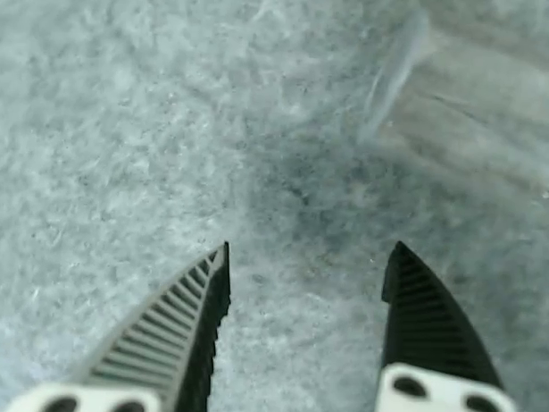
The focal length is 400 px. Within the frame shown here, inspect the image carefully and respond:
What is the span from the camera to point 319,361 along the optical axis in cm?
14.0

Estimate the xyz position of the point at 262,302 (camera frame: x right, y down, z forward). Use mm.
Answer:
(-4, 32, 135)

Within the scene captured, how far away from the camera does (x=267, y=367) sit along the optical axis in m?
0.141

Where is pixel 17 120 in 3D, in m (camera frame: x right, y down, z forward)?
(-0.083, -0.028, 0.130)

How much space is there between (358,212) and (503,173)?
4.3 cm

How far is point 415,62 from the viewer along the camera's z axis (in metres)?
0.116

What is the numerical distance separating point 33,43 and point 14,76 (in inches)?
0.49

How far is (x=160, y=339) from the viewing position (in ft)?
0.290

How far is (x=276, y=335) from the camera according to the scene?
5.41 inches

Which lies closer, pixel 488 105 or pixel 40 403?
pixel 40 403

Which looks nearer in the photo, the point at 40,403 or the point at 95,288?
the point at 40,403

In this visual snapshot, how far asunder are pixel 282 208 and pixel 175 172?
0.118 feet

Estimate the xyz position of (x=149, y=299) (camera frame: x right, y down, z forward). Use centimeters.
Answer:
(-3.1, 2.3, 10.0)

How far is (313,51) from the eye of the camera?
4.66 inches

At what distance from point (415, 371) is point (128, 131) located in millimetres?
103

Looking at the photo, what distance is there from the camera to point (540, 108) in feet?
0.383

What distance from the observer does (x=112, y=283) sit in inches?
5.37

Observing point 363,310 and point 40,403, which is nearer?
point 40,403

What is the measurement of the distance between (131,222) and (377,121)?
0.274 feet

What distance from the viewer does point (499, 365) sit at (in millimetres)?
138

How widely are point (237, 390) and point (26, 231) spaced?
9.1 cm
